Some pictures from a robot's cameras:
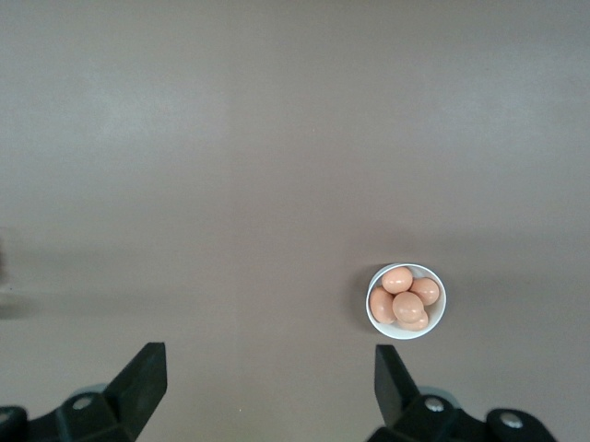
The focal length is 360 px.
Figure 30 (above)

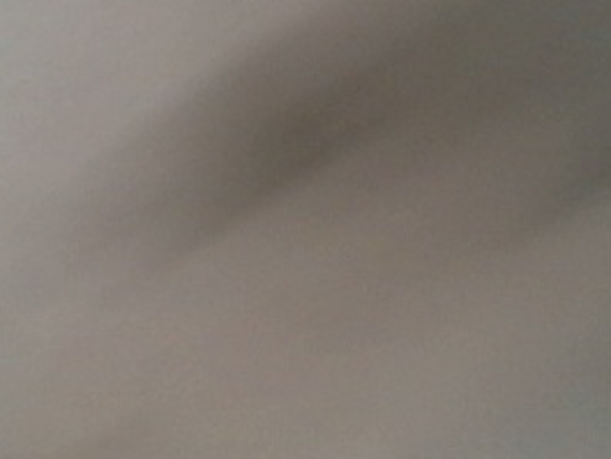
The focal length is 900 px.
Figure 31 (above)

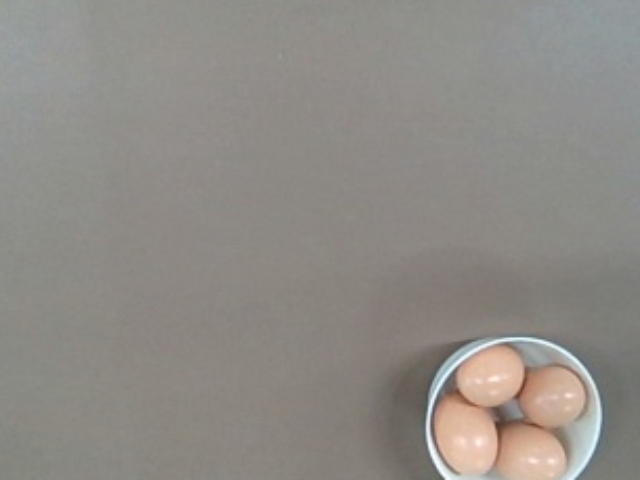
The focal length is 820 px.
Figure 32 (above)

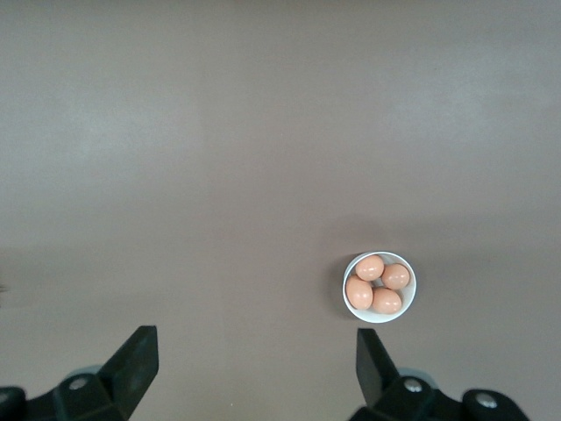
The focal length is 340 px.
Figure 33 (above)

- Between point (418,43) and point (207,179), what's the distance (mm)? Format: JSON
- {"result_mm": 399}
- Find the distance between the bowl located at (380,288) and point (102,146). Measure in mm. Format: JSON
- {"result_mm": 500}
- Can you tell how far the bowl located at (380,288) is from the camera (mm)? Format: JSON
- {"result_mm": 552}
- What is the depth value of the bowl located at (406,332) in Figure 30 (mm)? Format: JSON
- {"result_mm": 537}
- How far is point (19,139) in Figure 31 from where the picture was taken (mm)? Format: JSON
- {"result_mm": 255}
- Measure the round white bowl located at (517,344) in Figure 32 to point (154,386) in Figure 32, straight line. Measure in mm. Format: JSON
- {"result_mm": 253}
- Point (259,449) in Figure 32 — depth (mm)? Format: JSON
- {"result_mm": 578}
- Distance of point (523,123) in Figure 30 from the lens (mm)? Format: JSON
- {"result_mm": 525}
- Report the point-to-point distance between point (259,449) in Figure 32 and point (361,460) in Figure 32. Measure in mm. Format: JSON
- {"result_mm": 74}
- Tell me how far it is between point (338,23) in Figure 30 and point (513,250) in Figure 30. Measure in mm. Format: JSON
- {"result_mm": 435}
